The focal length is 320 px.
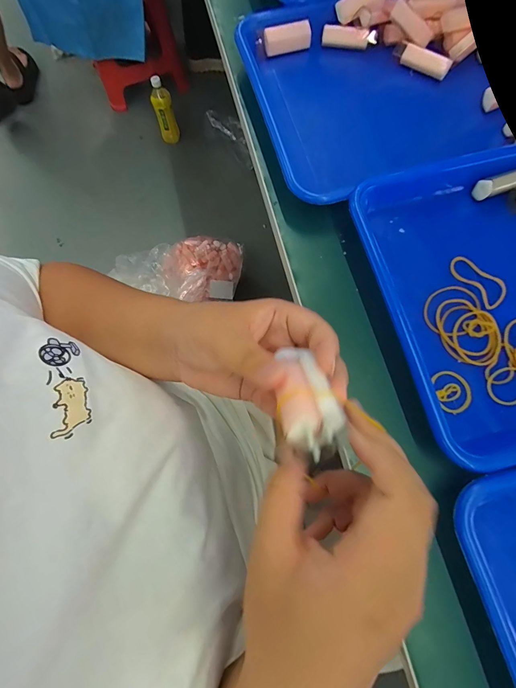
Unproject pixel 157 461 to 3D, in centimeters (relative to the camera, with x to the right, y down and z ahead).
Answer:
(-7.2, 8.4, 23.0)

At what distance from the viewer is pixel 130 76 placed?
4.014 ft

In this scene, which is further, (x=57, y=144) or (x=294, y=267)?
(x=57, y=144)

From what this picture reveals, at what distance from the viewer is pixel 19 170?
1424 mm

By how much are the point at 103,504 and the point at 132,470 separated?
25mm

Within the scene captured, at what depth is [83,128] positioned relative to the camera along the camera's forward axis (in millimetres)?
1391

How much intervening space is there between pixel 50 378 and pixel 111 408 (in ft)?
0.139

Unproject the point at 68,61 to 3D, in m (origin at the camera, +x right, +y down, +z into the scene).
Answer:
(-0.859, -1.280, 1.458)

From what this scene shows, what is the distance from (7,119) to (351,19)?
5.222ft

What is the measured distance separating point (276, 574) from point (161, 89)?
1.438 metres

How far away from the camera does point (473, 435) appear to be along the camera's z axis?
0.245 metres

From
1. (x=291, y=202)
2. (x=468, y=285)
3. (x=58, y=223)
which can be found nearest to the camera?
(x=468, y=285)

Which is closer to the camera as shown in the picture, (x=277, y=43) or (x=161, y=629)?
(x=161, y=629)

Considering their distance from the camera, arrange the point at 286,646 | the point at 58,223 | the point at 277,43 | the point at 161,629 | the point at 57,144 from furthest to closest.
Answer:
the point at 58,223 → the point at 57,144 → the point at 277,43 → the point at 161,629 → the point at 286,646

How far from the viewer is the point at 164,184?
1467 millimetres

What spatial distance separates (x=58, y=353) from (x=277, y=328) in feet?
0.490

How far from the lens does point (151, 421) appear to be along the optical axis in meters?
0.240

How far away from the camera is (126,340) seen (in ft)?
0.953

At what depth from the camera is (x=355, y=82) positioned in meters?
0.365

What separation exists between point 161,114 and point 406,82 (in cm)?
114.6

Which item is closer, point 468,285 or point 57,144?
point 468,285

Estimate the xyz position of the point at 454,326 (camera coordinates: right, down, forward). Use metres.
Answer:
(0.163, -0.015, 0.266)

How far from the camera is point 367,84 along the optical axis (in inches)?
14.27
